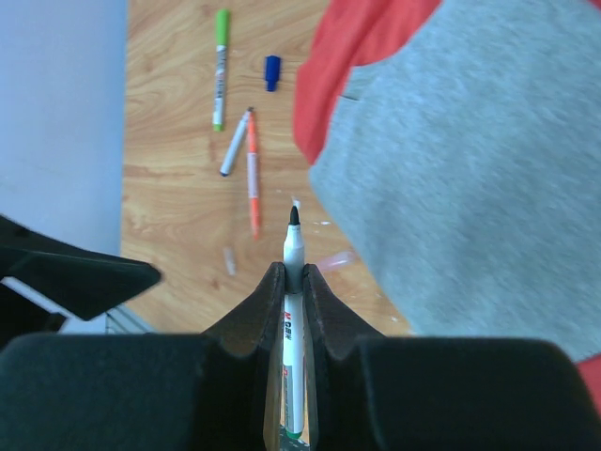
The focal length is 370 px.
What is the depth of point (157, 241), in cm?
58.0
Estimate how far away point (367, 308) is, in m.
0.294
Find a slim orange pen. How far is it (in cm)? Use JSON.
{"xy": [254, 178], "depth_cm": 38.8}
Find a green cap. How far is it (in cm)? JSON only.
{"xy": [222, 19], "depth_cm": 42.6}
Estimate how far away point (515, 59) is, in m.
0.181
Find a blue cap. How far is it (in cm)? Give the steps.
Pixel: (272, 61)
Endpoints: (272, 55), (272, 91)
Apparent span = 91 - 55 = 36 px
Physical span ≈ 3.4 cm
Distance from the camera = focal length * physical span / apparent span = 370 * 3.4 / 36 = 34.9 cm
